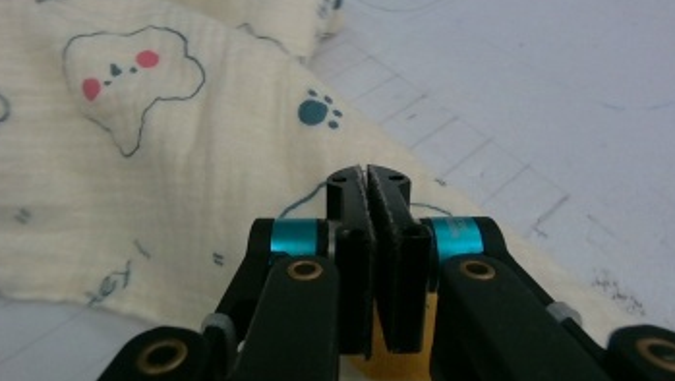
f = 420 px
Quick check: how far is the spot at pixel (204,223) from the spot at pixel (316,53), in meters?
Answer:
Straight line: 0.128 meters.
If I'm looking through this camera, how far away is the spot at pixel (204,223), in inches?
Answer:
I'd say 5.3 inches.
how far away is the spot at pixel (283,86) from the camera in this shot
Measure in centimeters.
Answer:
Estimated at 16.1 centimeters.
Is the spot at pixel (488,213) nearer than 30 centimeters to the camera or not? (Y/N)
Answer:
Y
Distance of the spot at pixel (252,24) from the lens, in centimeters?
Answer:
I'd say 18.9 centimeters.
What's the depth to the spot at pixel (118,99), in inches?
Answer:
It's about 6.3 inches away.
